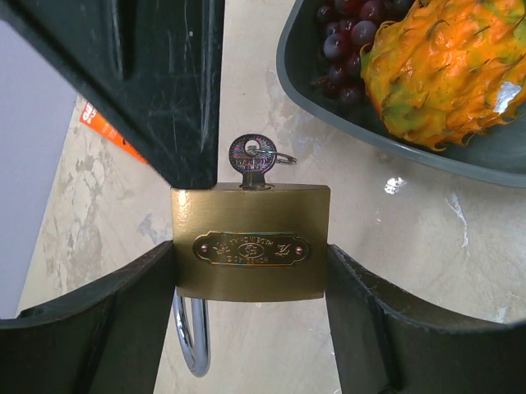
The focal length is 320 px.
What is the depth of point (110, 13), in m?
0.073
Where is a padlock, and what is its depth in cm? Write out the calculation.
Position in the image: (251, 237)
Opposite edges: (251, 135), (251, 301)
Size in the image = 301 − 135 = 166 px
True size ≈ 7.1 cm
Depth = focal length × true size / size in the image = 320 × 7.1 / 166 = 13.7 cm
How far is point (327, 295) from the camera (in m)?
0.137
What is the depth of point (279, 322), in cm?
32.0
